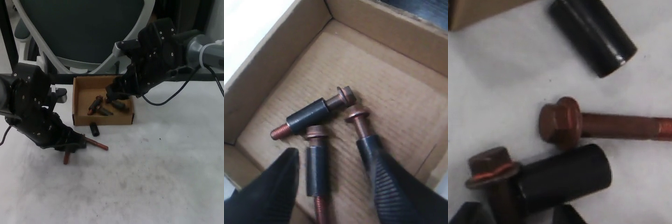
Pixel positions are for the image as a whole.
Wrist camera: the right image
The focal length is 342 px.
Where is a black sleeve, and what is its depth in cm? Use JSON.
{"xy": [565, 179], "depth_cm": 11.9}
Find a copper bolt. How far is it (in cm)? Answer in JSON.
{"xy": [500, 193], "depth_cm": 11.4}
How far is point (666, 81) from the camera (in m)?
0.146
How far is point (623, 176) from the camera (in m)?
0.139
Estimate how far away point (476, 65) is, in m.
0.125
